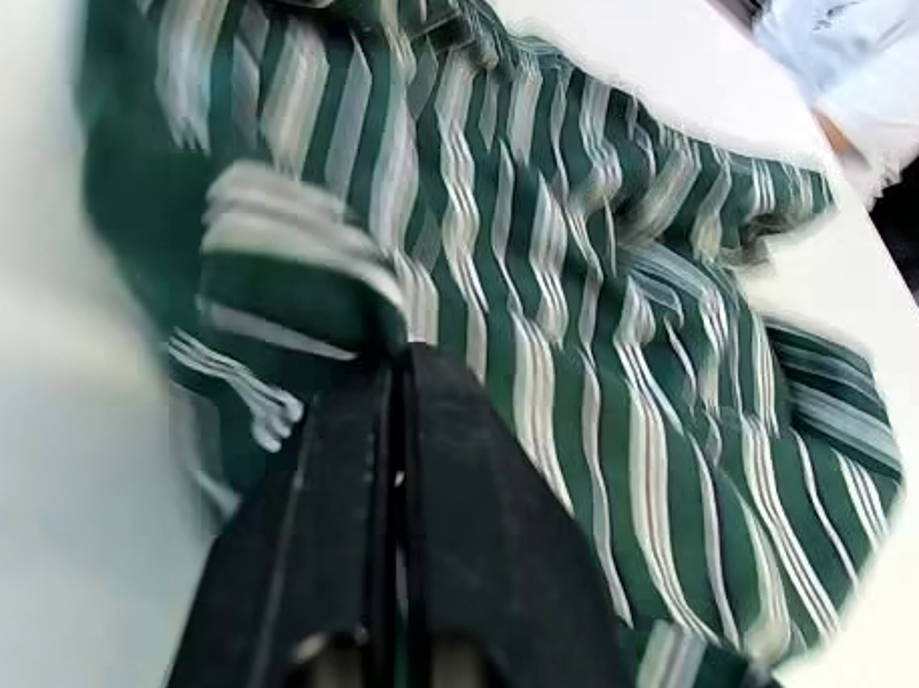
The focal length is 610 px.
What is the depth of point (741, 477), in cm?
19.9
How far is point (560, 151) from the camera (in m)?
0.265
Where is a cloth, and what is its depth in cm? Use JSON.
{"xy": [338, 169], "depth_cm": 18.1}
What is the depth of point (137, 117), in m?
0.145
